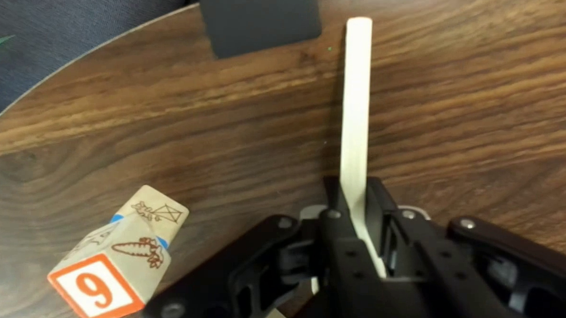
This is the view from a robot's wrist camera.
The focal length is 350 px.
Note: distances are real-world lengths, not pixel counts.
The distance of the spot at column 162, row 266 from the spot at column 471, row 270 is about 5.0 inches.
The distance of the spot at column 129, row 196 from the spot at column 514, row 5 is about 8.1 inches.
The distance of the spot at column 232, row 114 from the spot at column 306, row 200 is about 2.4 inches.
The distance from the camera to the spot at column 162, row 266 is 6.3 inches.
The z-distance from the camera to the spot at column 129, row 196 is 7.6 inches.
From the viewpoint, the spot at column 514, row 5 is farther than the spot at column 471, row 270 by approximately 2.3 inches.
